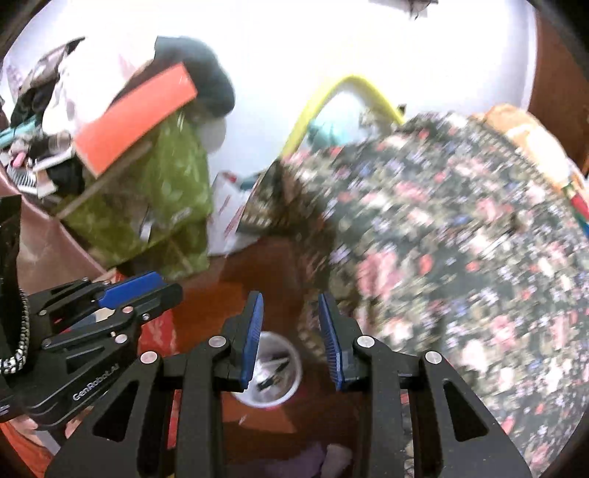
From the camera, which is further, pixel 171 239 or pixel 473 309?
pixel 171 239

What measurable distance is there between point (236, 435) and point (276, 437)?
129 mm

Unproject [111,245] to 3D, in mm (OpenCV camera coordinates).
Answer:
(-509, 7, 516)

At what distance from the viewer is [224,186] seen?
774 mm

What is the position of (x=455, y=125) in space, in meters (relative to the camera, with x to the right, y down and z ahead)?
(0.414, -0.291, 0.389)

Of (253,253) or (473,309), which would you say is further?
(253,253)

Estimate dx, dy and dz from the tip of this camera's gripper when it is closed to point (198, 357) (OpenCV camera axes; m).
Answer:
(-0.032, 0.004, -0.061)

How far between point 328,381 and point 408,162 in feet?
2.019

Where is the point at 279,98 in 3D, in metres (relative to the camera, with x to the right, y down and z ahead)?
(-0.034, -0.605, 0.814)

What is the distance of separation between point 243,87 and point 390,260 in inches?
33.59

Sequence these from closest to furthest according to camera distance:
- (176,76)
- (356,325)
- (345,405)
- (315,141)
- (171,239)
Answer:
(356,325), (176,76), (345,405), (171,239), (315,141)

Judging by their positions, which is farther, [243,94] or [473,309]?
[243,94]

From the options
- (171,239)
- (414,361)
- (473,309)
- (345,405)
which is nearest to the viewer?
(414,361)

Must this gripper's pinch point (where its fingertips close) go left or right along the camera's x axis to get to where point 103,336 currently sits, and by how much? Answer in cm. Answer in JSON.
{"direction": "left", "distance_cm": 9.5}

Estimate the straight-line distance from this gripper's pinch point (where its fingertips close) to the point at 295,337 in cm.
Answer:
61.6

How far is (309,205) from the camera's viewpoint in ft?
1.099

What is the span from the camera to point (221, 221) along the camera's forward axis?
0.832 meters

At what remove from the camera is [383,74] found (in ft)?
2.640

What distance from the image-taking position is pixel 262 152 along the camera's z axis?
0.991 metres

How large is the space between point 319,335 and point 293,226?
19.7 centimetres

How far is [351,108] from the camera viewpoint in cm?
92.9

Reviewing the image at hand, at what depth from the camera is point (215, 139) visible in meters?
0.870

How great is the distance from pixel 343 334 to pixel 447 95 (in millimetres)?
1635

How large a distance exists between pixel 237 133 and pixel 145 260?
25.20 inches

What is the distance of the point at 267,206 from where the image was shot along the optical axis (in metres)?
0.478

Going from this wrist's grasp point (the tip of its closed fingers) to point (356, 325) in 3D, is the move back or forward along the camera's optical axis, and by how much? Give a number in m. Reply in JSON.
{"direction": "back", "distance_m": 0.039}

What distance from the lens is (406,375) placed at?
0.061 m
